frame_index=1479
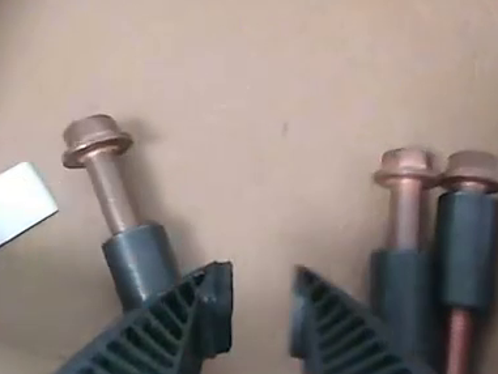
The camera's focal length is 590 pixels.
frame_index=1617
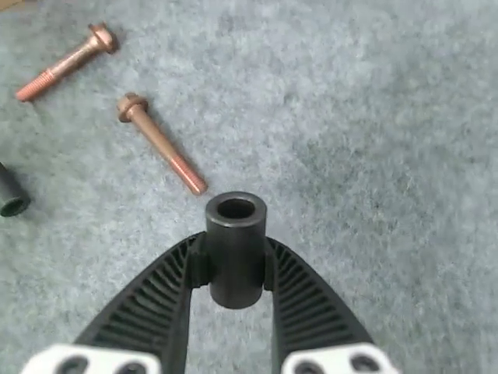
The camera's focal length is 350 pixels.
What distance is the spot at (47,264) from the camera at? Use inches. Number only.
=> 8.4
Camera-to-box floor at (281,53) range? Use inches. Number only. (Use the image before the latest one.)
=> 7.7
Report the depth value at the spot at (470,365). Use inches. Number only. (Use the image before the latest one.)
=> 6.8
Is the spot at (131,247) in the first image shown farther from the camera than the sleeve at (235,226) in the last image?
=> Yes.
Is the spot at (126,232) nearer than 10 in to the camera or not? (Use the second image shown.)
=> Yes.
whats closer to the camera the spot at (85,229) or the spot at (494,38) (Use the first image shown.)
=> spot at (85,229)
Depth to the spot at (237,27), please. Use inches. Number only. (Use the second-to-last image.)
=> 7.7
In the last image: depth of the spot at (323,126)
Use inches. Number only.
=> 8.2
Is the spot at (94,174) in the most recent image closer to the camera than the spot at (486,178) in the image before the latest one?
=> No.
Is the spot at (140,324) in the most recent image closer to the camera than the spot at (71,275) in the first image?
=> Yes.
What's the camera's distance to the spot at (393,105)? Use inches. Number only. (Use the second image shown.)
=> 8.1
